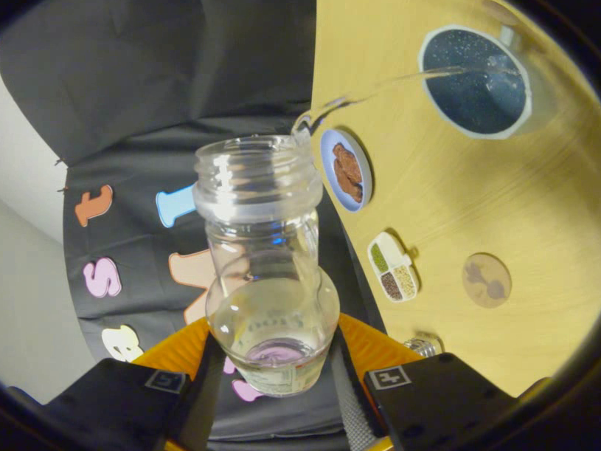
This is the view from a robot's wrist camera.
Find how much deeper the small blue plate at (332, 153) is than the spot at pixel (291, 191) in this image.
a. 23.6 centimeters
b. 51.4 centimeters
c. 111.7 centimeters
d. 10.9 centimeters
b.
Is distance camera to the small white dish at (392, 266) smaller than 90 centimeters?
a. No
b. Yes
b.
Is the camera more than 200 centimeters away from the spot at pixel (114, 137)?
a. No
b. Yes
a.
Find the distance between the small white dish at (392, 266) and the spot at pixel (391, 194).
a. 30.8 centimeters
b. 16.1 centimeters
b.
